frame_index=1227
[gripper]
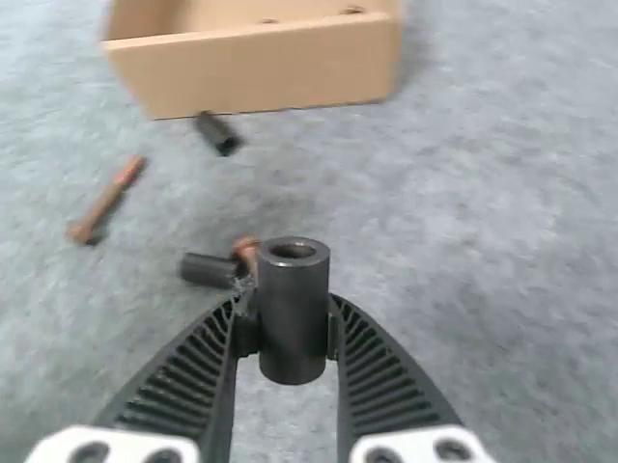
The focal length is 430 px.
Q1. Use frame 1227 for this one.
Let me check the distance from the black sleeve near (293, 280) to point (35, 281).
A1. 0.247 m

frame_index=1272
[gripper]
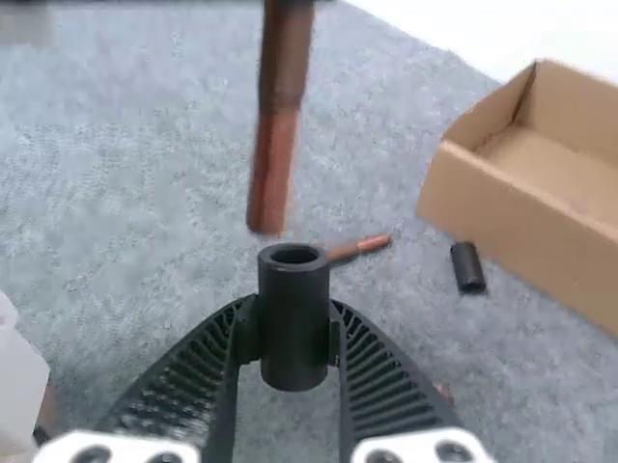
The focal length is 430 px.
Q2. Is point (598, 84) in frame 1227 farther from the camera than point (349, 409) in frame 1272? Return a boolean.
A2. true

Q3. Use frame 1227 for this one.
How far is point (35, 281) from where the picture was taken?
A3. 0.282 m

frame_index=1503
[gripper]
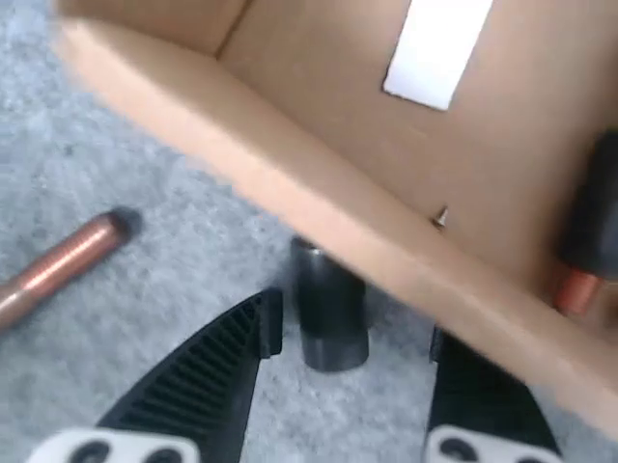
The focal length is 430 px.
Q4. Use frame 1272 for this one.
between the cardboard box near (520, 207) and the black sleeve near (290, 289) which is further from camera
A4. the cardboard box

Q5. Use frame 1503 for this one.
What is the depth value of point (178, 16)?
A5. 0.075 m

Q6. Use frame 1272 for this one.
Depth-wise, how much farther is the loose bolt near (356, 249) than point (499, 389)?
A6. 0.048 m

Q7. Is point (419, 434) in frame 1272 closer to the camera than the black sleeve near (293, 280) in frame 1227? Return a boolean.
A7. true

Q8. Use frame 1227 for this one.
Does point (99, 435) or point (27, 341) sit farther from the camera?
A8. point (27, 341)

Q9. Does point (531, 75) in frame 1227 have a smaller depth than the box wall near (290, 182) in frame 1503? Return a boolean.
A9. false

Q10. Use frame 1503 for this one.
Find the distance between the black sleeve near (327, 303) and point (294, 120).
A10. 0.047 m

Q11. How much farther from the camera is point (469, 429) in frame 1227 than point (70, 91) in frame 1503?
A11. 0.105 m

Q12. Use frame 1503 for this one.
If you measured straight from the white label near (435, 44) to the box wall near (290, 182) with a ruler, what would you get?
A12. 0.076 m

